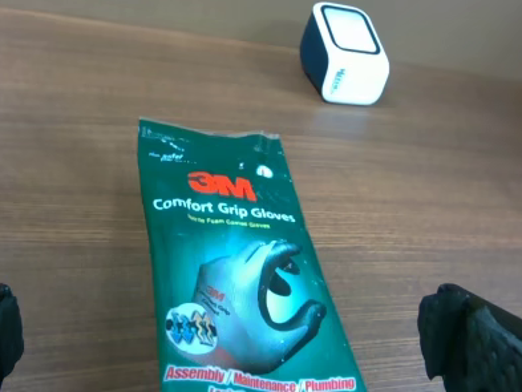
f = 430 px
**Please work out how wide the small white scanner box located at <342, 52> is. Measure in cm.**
around 10.9 cm

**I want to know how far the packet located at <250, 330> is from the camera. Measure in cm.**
around 25.0 cm

